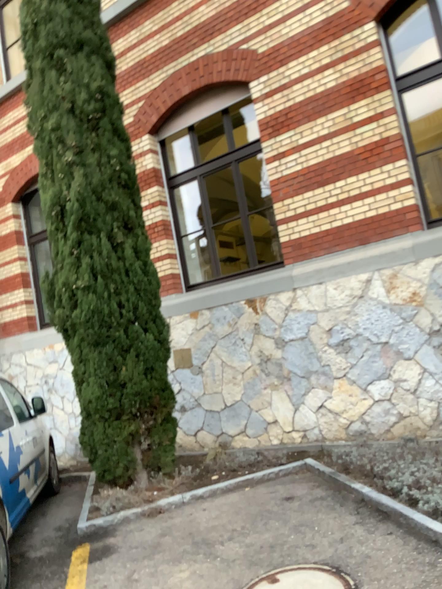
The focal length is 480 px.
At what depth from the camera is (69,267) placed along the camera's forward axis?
4977 millimetres

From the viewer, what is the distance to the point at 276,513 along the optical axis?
3959 millimetres

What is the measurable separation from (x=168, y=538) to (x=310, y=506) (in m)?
1.18

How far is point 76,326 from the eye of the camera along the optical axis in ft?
16.2

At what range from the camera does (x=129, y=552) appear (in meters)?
3.80

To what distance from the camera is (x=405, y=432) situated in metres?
4.45

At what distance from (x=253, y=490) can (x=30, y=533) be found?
210 cm

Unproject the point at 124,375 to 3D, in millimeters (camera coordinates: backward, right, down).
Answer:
(-4914, -971, 883)

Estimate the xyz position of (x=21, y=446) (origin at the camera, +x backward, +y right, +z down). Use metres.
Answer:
(-4.60, -1.89, 1.50)

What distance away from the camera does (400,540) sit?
120 inches

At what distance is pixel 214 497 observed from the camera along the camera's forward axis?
4.65 metres

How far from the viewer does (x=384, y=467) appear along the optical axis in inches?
148

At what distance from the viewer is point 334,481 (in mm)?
4363

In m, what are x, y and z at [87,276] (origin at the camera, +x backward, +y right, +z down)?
(-4.98, -1.36, -0.12)
